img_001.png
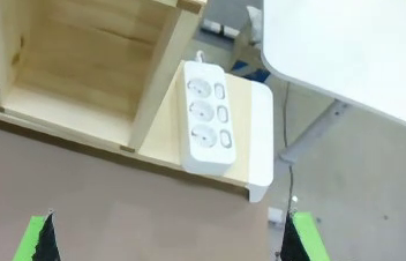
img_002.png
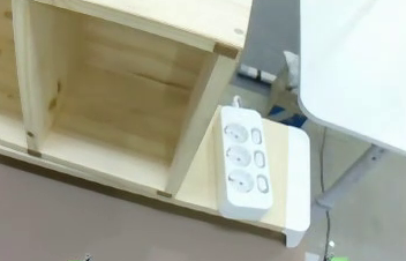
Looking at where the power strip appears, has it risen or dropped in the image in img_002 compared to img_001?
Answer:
Dropped.
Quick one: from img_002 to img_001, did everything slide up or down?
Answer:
Up.
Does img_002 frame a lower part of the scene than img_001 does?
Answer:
No.
